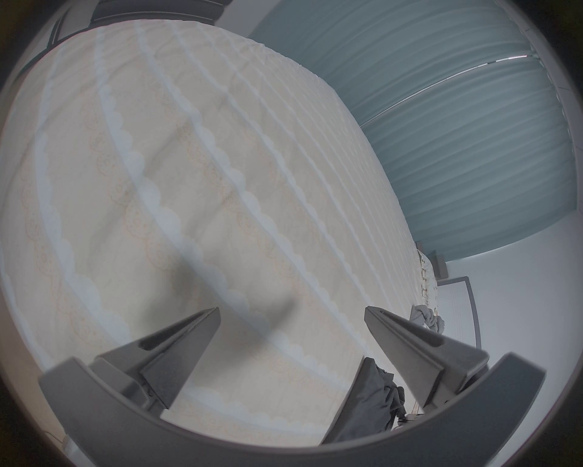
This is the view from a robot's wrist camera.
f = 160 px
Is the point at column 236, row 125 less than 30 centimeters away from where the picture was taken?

yes

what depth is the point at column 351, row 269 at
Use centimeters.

25.4 centimeters

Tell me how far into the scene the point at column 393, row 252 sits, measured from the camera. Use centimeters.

49.6 centimeters

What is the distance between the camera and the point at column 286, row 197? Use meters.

0.194 meters

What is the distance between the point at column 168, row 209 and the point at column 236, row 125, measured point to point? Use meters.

0.135 meters

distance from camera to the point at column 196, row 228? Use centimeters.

11.5 centimeters

